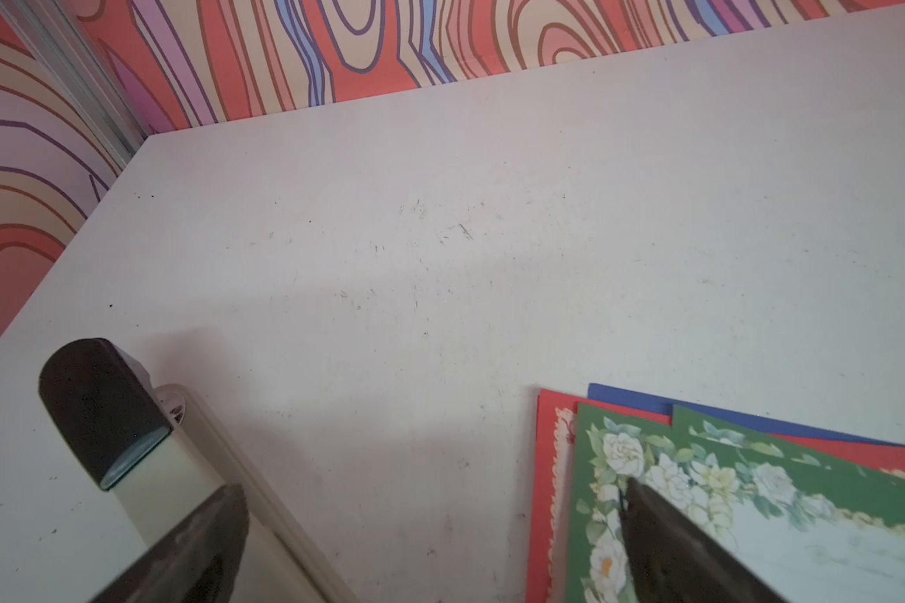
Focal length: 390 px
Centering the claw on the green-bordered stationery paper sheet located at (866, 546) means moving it 15 centimeters to the right and 4 centimeters down.
